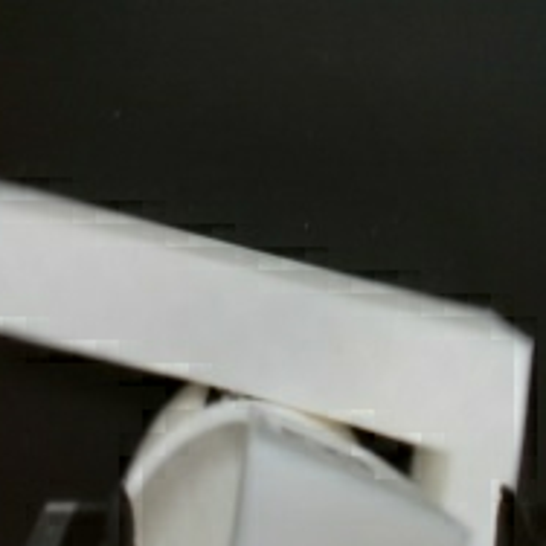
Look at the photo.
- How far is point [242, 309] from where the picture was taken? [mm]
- I'd say 127 millimetres.
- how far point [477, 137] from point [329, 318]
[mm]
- About 66 millimetres apart.
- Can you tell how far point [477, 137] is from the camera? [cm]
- It's roughly 15.0 centimetres from the lens.
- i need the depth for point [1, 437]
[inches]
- Maybe 6.4 inches.
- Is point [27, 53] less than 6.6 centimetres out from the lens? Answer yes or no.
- No
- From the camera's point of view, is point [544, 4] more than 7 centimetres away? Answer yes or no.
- Yes
